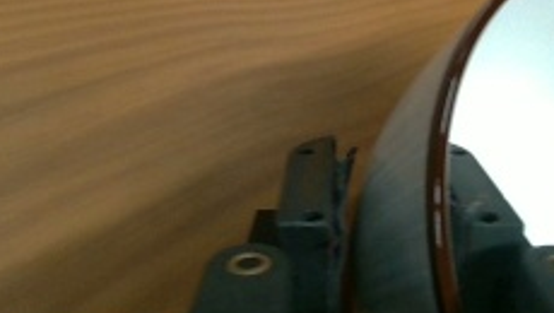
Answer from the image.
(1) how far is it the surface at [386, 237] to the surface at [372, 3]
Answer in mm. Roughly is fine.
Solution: Looks like 98 mm.
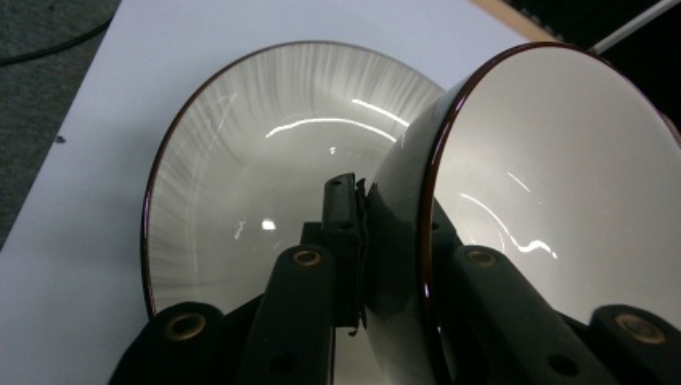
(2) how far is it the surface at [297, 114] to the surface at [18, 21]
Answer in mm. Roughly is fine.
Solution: Looks like 935 mm.
